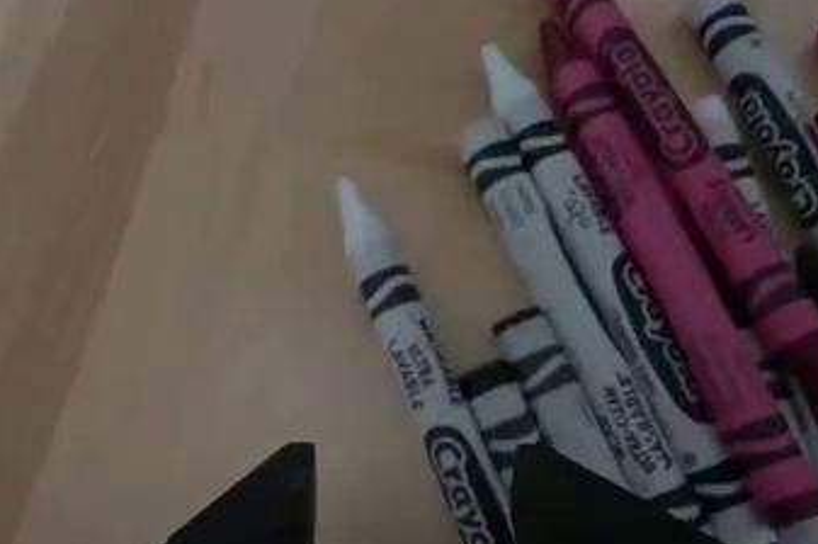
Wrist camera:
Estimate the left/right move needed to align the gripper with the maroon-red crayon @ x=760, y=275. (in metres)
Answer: Should be 0.051 metres right.
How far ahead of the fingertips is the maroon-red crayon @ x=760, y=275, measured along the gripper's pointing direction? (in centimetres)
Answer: Looks like 1.7 centimetres.
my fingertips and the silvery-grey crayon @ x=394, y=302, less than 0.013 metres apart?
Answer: nope
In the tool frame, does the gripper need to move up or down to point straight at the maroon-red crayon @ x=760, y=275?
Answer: You'd move up.
